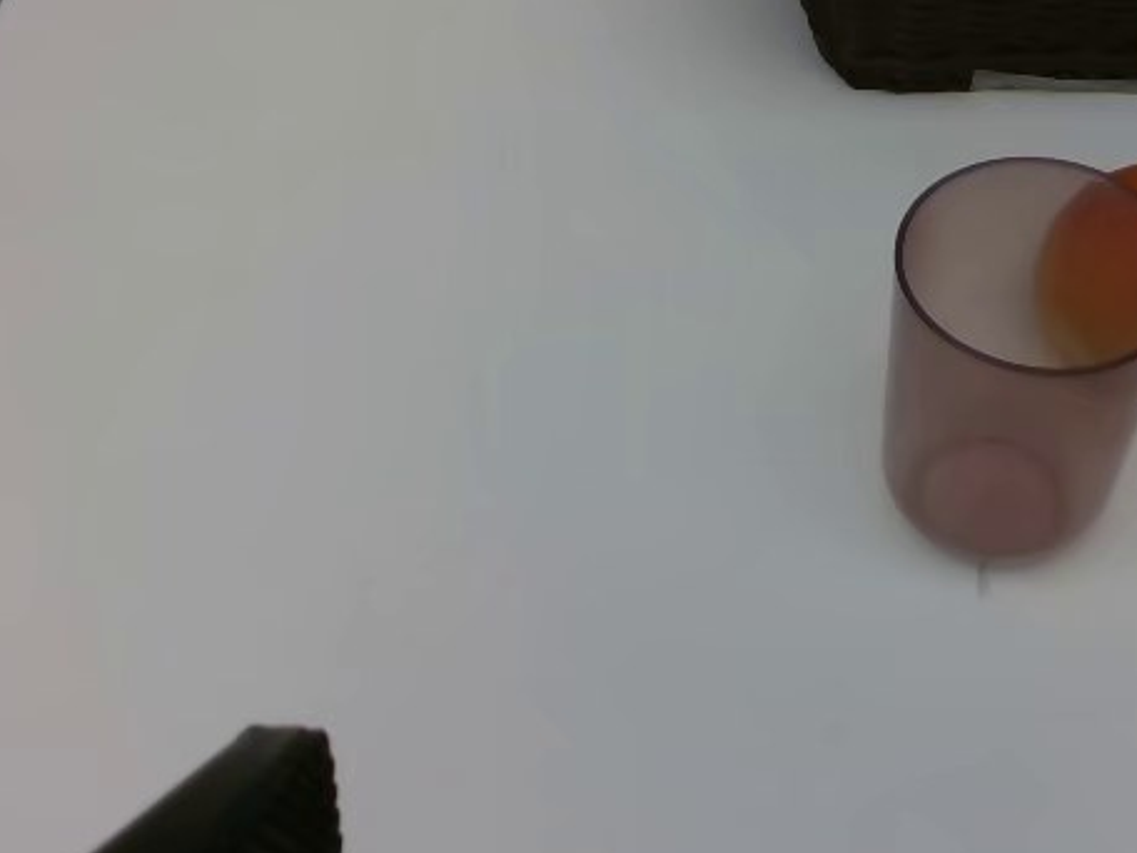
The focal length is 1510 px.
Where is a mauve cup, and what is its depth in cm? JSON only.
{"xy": [1016, 407], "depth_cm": 35.5}
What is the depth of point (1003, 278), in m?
0.408
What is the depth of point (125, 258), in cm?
49.9
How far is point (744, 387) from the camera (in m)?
0.465
